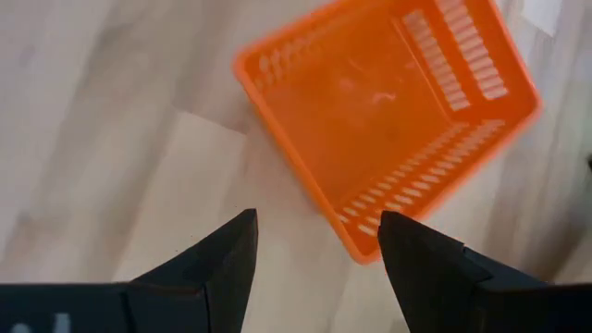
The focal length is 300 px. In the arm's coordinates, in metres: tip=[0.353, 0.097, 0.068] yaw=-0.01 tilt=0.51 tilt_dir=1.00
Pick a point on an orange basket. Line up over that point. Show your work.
Orange basket: at (389, 87)
Spot straight below the gripper: (273, 206)
Error right in the image ≈ 0.083 m
Error up in the image ≈ 0.083 m
Image right, in the arm's axes = (cos(yaw), sin(yaw)) = (cos(-0.01), sin(-0.01)) = (1.000, -0.010)
Image up, in the arm's axes = (-sin(yaw), cos(yaw)) = (0.010, 1.000)
Move = error right × image right + error up × image up = 0.083 × (1.000, -0.010) + 0.083 × (0.010, 1.000) = (0.084, 0.082) m
Target = tip + move = (0.353, 0.097) + (0.084, 0.082) = (0.437, 0.179) m
Length of the move = √(0.084² + 0.082²) = 0.117 m
Lined up already (within 0.02 m)? 0.117 ≥ 0.02, so no
